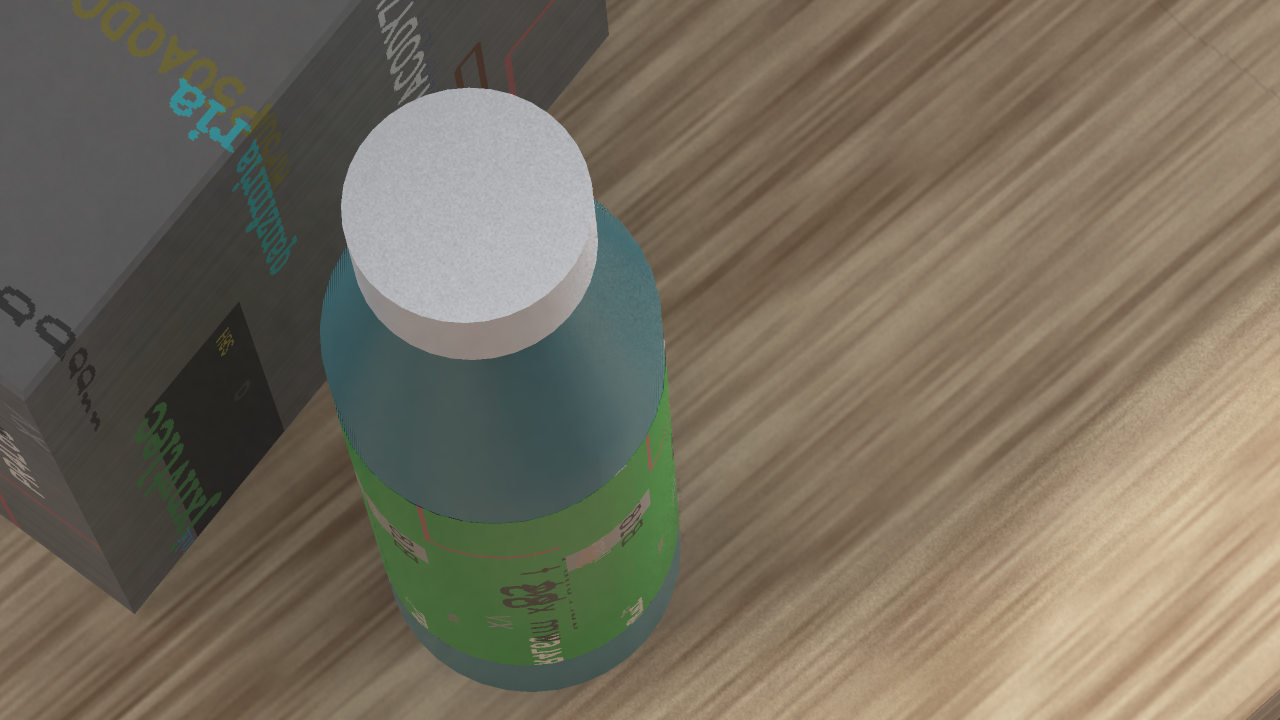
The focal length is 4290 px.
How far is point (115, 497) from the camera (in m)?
0.600
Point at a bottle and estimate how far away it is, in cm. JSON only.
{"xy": [503, 393], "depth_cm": 52.6}
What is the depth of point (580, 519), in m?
0.562
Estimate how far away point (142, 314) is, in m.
0.565
